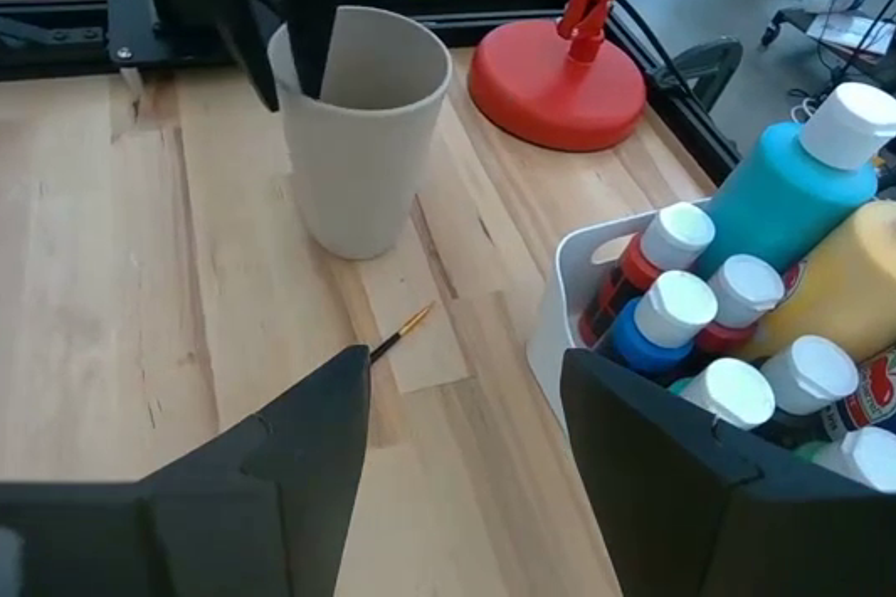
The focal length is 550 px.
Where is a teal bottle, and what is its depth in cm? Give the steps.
Location: (801, 184)
Opposite edges: (759, 142), (832, 229)
Size in pixels = √((832 - 759)² + (229 - 142)²) = 114 px
Physical size ≈ 4.7 cm
Depth = focal length × physical size / size in pixels = 550 × 4.7 / 114 = 22.7 cm
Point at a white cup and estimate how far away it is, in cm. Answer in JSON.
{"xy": [358, 133], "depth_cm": 24.5}
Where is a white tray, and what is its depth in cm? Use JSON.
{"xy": [575, 271], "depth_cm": 28.6}
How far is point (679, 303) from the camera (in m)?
0.221
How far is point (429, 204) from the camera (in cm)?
37.6
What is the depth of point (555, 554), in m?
0.258
